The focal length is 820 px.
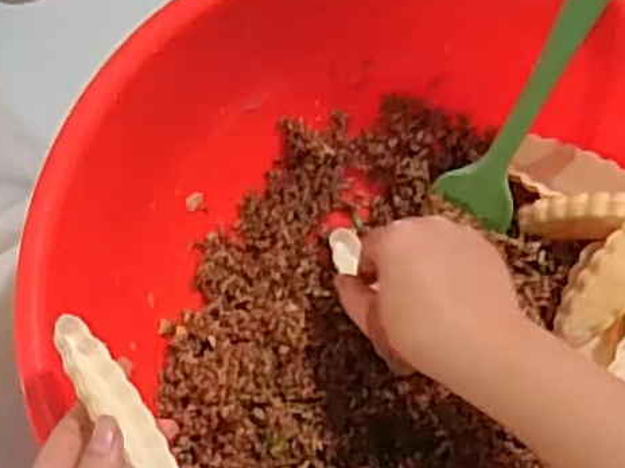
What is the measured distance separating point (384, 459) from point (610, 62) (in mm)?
271

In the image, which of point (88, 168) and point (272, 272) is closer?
point (88, 168)

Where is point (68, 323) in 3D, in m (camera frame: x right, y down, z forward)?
(-0.114, 0.041, 0.371)

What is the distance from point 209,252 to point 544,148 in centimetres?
23.0

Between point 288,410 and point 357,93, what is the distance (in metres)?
0.225

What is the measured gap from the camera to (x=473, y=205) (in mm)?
533

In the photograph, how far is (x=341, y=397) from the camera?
0.515 m

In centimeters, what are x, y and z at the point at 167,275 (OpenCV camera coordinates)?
(-9.9, 2.8, 55.0)

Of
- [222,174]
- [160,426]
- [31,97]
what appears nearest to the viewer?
[160,426]

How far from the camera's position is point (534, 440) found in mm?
388

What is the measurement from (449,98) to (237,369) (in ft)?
0.747

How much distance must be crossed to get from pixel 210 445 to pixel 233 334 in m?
0.073

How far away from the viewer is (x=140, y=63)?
45.8 centimetres

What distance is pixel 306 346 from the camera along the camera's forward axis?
0.515 metres

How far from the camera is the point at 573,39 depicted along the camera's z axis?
0.463 metres

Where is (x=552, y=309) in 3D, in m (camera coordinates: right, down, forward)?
(0.142, 0.046, 0.502)

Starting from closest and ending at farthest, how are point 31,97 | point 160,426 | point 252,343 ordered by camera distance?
point 160,426
point 252,343
point 31,97

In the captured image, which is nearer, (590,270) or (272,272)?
(590,270)

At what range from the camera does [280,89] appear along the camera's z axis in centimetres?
55.1

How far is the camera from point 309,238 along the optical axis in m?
0.582

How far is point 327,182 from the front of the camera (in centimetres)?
58.2

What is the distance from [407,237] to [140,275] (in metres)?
0.186
